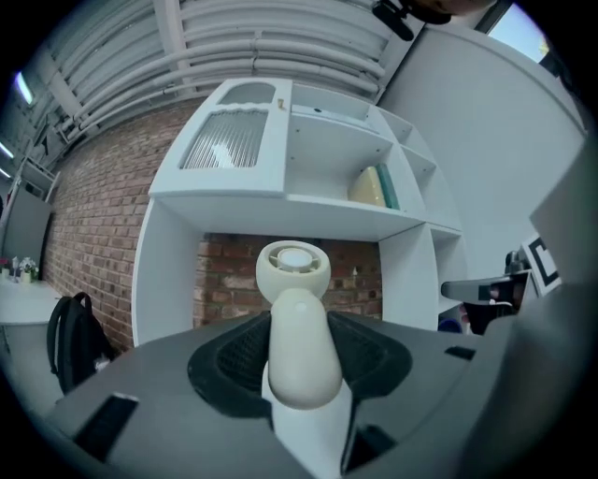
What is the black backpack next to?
The brick wall
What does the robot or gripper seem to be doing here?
The gripper seems to be holding or moving a cream-coloured object with a round head in front of a white shelf unit.
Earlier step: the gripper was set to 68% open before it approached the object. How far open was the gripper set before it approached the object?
68% open
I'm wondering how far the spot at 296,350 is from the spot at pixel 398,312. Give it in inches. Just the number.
20.4
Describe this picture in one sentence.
A wide-angle view shows a gripper around a cream-coloured object with a round head, facing a white shelf unit against a brick wall.
